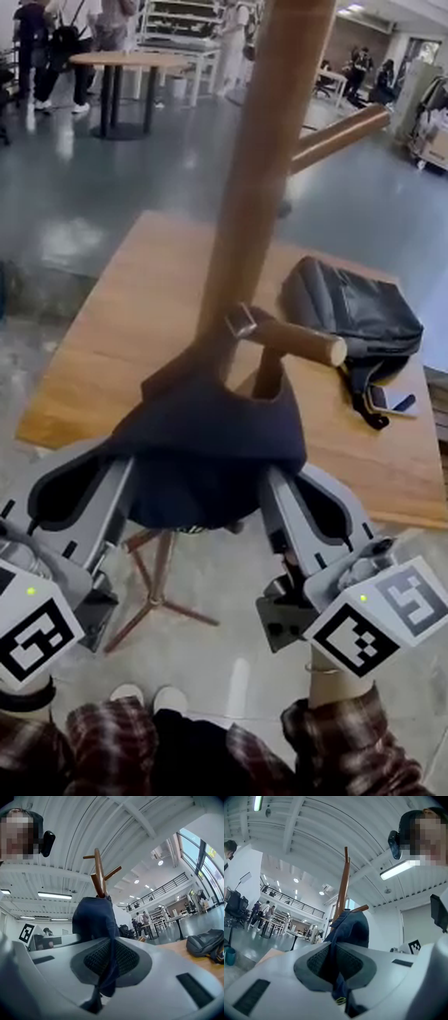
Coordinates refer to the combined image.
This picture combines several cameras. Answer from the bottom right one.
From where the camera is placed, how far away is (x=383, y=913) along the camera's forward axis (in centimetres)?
262.6

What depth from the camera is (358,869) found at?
1547 mm

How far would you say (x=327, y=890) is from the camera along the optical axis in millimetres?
6188

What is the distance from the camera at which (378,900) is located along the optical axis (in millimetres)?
2502

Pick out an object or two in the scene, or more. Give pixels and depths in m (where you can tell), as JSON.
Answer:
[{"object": "cap", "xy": [352, 926]}, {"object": "rack pole", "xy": [342, 888], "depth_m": 0.241}]

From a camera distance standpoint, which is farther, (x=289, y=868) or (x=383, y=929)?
(x=289, y=868)

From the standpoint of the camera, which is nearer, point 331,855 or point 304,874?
point 331,855

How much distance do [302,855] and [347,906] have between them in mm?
4617

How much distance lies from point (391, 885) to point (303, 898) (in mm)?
7281

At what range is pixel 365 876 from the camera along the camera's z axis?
168.3cm

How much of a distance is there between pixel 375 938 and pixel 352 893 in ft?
7.188

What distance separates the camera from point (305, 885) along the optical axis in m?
6.695

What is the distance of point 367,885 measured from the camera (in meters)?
1.954

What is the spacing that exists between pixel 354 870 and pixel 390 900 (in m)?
2.018

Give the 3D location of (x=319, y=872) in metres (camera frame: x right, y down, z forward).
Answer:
(-0.462, -1.001, 1.682)

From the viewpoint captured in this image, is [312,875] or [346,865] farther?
[312,875]

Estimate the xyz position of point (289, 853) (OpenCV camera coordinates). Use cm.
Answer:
(-121.0, -146.9, 122.9)

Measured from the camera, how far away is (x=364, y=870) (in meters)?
1.385
